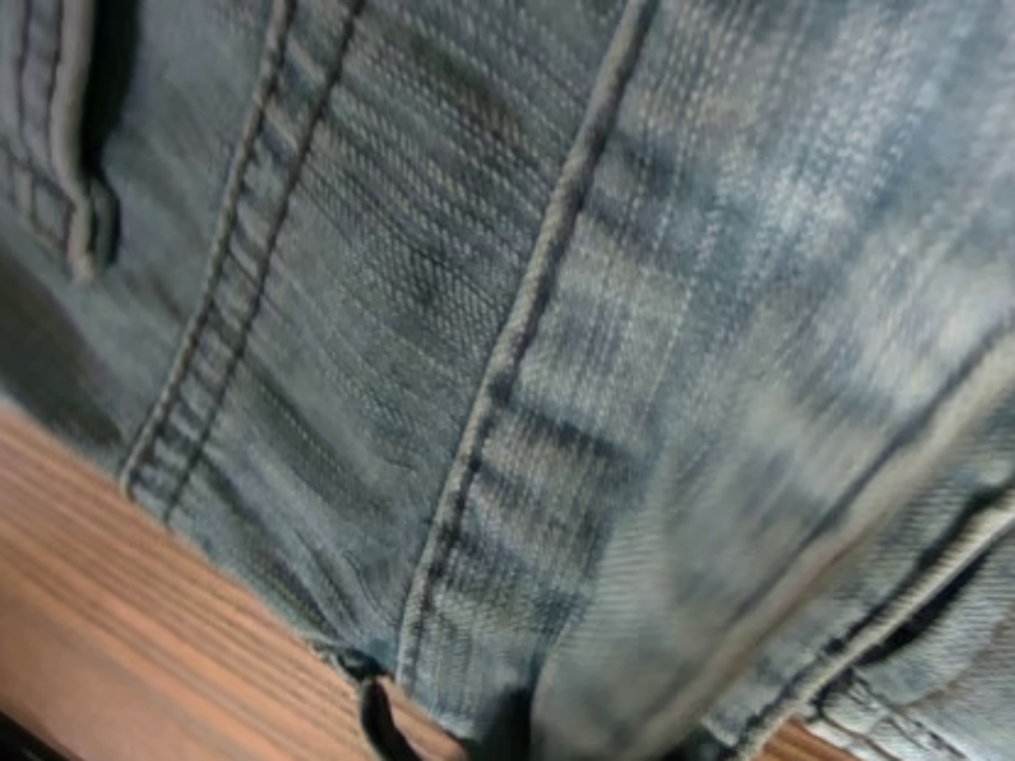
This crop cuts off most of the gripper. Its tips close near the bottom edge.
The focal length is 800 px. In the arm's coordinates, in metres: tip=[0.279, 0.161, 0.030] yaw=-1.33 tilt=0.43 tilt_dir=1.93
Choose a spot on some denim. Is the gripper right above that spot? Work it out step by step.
Denim: at (656, 338)
Going straight down, the gripper lands at: (684, 571)
Offset right in the image ≈ -0.008 m
Offset up in the image ≈ 0.036 m
Image right, in the arm's axes = (cos(yaw), sin(yaw)) = (cos(-1.33), sin(-1.33)) = (0.238, -0.971)
Image up, in the arm's axes = (-sin(yaw), cos(yaw)) = (0.971, 0.238)
Move = offset right × image right + offset up × image up = -0.008 × (0.238, -0.971) + 0.036 × (0.971, 0.238) = (0.033, 0.016) m
New position = tip + move = (0.279, 0.161) + (0.033, 0.016) = (0.312, 0.177) m
Length of the move = √(0.033² + 0.016²) = 0.037 m
Lined up (within 0.02 m)? 0.037 ≥ 0.02, so no
